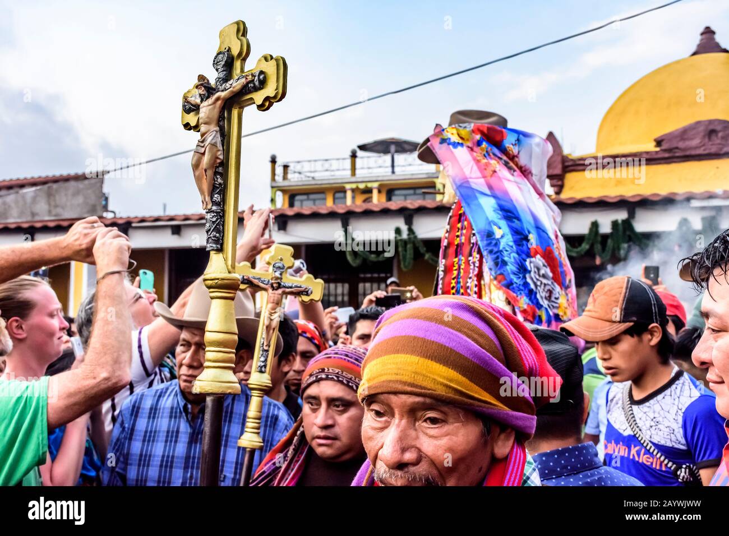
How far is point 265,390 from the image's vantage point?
7.16 feet

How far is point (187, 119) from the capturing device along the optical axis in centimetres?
200

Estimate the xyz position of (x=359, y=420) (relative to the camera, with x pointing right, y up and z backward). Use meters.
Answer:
(-0.02, -0.50, -2.42)

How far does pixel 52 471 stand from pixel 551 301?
7.30 feet

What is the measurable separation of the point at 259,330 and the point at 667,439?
1.51m

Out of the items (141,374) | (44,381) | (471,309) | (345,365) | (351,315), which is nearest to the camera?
(471,309)

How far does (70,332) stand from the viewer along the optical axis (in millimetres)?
5395

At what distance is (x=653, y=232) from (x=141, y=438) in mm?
7179

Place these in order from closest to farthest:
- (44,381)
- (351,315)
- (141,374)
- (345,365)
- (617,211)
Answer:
1. (44,381)
2. (345,365)
3. (141,374)
4. (351,315)
5. (617,211)

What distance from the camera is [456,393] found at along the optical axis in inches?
59.0

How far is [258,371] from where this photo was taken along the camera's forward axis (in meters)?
2.20

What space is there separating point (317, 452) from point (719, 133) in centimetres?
854

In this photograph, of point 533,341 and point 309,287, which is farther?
point 309,287

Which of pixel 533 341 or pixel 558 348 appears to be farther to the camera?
pixel 558 348

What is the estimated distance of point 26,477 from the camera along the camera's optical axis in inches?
81.6

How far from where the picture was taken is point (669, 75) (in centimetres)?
1337

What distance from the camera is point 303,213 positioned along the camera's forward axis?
9023 millimetres

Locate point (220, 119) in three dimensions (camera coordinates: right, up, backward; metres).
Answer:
(-0.37, 0.38, -1.92)

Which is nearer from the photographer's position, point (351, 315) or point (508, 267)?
point (508, 267)

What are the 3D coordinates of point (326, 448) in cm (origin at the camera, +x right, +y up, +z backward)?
(-12, -58, -236)

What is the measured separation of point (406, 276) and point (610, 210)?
2794 millimetres

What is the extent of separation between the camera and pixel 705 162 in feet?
30.9

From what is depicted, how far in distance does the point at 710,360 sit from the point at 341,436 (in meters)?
1.16
